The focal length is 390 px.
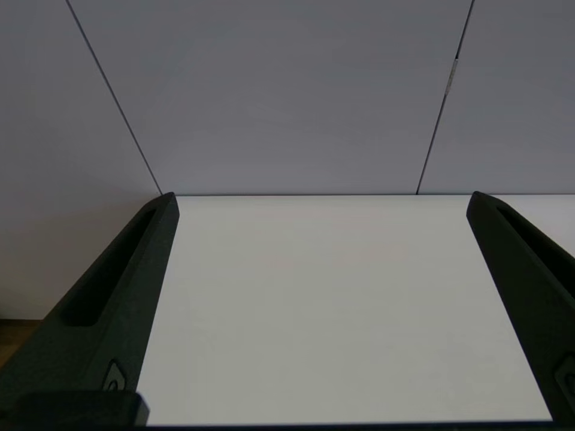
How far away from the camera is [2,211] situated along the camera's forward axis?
692mm

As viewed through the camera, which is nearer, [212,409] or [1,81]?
[212,409]

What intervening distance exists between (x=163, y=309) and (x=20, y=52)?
342 mm

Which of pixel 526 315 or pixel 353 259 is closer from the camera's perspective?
pixel 526 315

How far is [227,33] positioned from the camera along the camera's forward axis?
407mm

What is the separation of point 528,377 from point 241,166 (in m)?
0.446

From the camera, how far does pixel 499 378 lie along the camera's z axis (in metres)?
0.420

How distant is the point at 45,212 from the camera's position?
2.256ft

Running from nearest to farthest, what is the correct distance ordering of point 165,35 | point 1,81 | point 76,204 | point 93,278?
1. point 93,278
2. point 165,35
3. point 1,81
4. point 76,204

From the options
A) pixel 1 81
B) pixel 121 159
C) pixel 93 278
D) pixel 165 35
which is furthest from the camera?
pixel 121 159

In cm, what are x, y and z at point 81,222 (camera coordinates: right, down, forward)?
(-37.4, 1.4, 70.9)

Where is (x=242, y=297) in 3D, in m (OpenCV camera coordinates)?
(-0.059, 0.109, 0.510)

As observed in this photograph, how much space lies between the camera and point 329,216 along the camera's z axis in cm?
58.4

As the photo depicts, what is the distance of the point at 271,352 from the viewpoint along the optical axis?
46.1 cm

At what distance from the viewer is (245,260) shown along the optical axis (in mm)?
547

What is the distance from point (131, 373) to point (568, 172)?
63.5cm

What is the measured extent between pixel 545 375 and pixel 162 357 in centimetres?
45.9

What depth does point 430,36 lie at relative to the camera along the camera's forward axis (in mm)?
394

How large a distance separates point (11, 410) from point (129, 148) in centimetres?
54.0

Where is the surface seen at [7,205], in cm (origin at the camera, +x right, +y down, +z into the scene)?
(-48.6, -1.7, 68.1)

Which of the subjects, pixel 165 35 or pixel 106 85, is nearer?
pixel 165 35

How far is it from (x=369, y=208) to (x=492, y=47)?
26.8 cm

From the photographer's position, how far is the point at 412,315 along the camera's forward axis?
1.561ft
